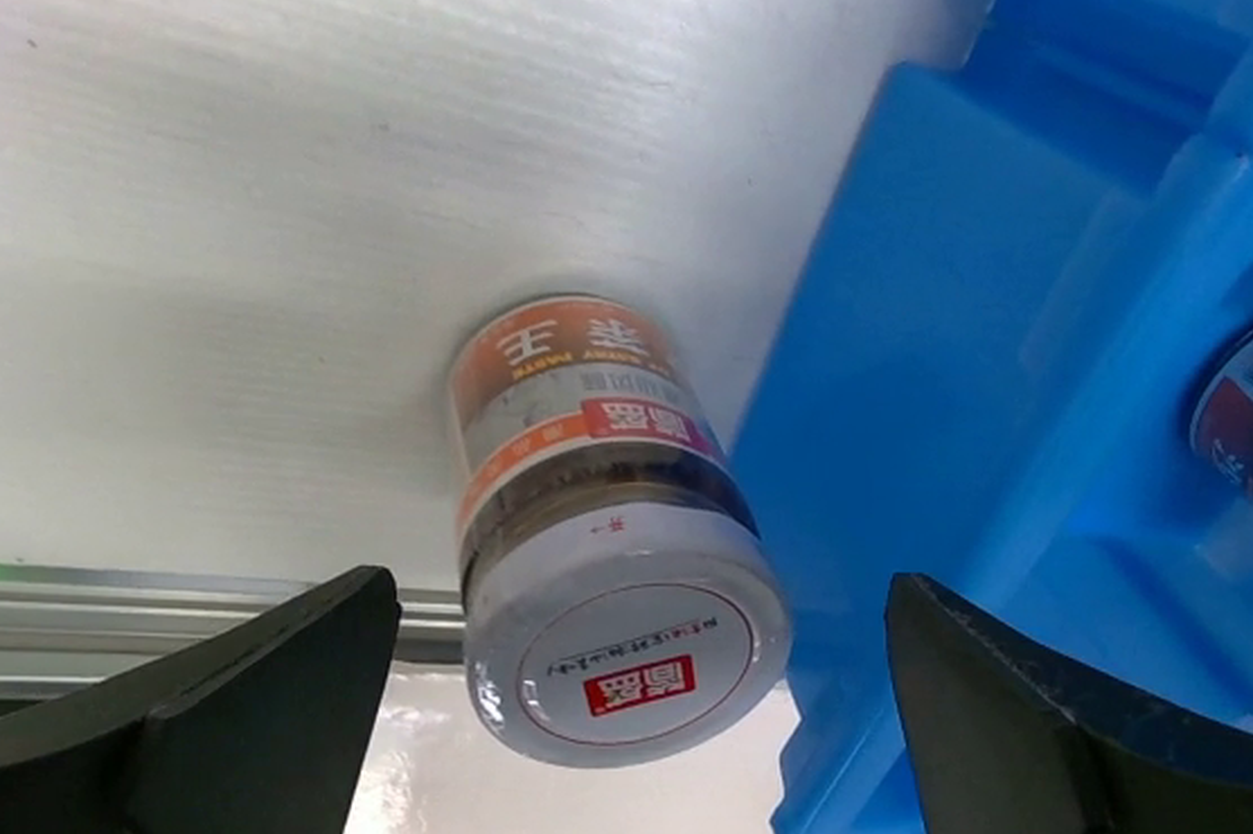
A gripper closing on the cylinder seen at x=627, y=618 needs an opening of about 2.1 inches.
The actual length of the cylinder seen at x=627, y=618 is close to 4.1 inches.
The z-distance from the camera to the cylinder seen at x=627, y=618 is 5.9 inches.
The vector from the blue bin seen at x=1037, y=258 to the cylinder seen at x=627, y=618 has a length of 3.6 inches.
